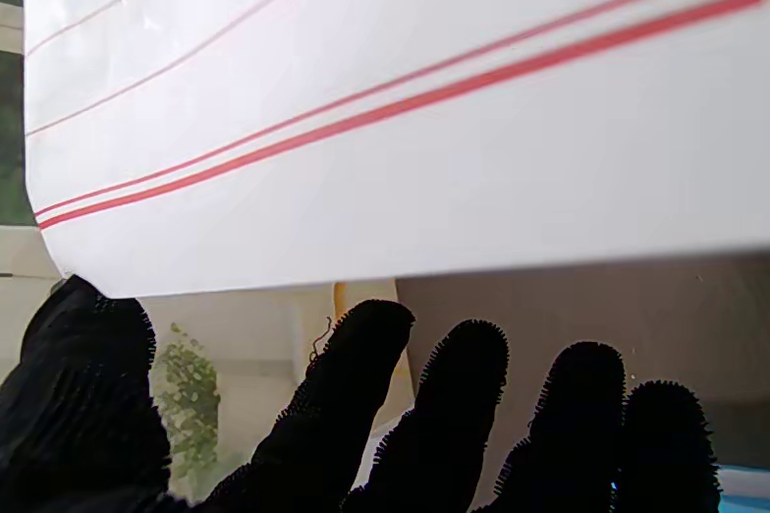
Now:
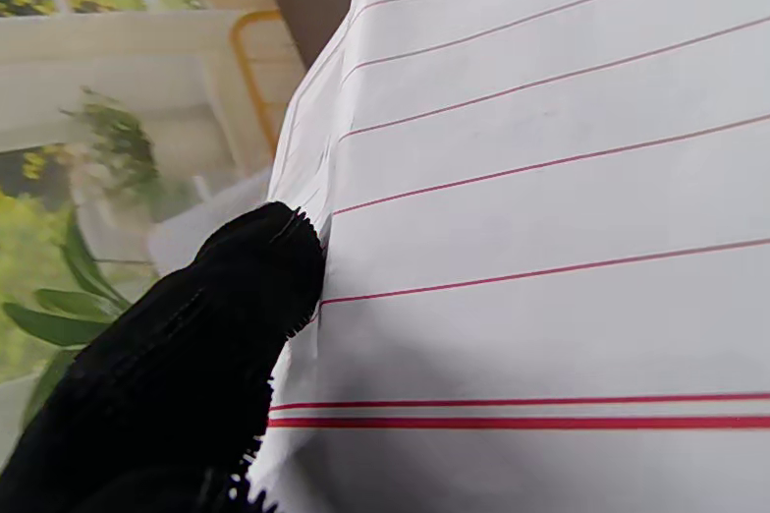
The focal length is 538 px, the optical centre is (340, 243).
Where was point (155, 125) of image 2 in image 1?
[229, 378]
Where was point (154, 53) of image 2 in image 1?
[251, 294]
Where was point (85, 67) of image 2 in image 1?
[179, 299]
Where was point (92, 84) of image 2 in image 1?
[181, 321]
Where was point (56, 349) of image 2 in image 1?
out of view
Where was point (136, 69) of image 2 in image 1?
[228, 309]
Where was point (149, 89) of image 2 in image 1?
[234, 335]
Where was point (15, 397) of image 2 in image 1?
out of view
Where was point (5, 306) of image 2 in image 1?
out of view
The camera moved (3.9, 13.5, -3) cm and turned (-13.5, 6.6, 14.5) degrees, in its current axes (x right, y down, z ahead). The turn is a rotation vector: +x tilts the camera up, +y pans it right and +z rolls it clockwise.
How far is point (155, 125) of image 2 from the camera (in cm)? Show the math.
Match in image 1: (229, 378)
Lens distortion: small
With the camera's turn undone = (229, 378) rotated by (13.5, -6.6, -14.5) degrees = (190, 282)
Shift in y = 282 - 125 = 157 px
Pixels from centre = 282 - 243 = 39 px
Depth = (focal length · move down - pixels from centre · move ahead) / shift = (538 · 13.5 - 39 · (-3)) / 157 = (7263 - (-117)) / 157 = 7380 / 157 = 47.0 cm
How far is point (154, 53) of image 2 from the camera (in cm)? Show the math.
Match in image 1: (251, 294)
Lens distortion: small
With the camera's turn undone = (251, 294) rotated by (13.5, -6.6, -14.5) degrees = (186, 197)
Shift in y = 197 - 53 = 144 px
Pixels from centre = 197 - 243 = -46 px
Depth = (focal length · move down - pixels from centre · move ahead) / shift = (538 · 13.5 - (-46) · (-3)) / 144 = (7263 - 138) / 144 = 7125 / 144 = 49.5 cm
